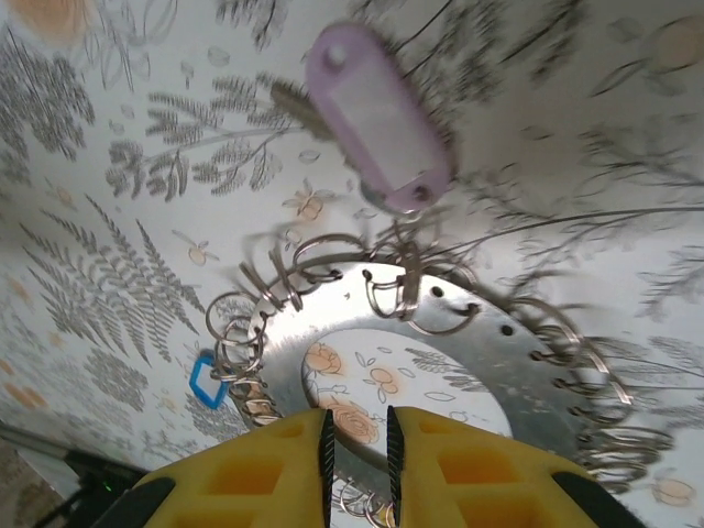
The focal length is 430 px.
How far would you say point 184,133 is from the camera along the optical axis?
0.460 feet

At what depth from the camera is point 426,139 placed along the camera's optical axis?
104 millimetres

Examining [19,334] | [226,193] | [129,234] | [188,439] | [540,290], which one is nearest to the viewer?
[540,290]

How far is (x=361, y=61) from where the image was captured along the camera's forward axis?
4.05 inches

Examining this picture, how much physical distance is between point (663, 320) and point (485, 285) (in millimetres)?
44

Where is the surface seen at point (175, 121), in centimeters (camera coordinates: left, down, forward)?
(5.9, -4.6, 13.9)

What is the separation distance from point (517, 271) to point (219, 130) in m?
0.098

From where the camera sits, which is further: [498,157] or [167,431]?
[167,431]

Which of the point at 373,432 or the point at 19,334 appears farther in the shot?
the point at 19,334

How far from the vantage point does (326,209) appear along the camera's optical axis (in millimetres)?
133

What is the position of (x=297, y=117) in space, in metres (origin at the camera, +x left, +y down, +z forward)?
(0.016, -0.041, 0.119)

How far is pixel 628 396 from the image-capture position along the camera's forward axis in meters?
0.124

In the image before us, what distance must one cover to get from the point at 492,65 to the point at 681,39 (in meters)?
0.033

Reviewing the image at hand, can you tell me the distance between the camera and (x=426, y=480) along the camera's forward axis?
6.3cm

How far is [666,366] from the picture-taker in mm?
114

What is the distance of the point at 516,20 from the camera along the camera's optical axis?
0.086m

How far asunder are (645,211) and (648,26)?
0.038 metres

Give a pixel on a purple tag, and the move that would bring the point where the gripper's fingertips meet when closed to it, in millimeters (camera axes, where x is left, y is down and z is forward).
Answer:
[374, 110], offset (-4, -74, 14)
